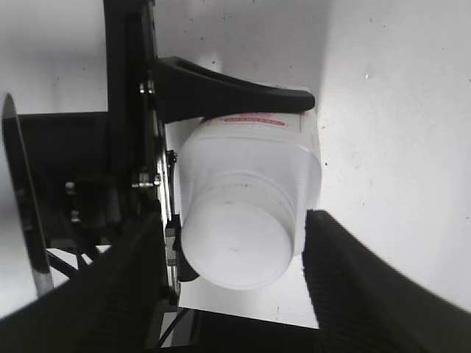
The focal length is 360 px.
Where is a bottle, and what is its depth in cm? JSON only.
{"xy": [249, 167], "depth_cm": 12.6}
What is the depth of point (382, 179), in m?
0.230
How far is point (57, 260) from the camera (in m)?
0.237
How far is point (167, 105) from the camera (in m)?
0.149
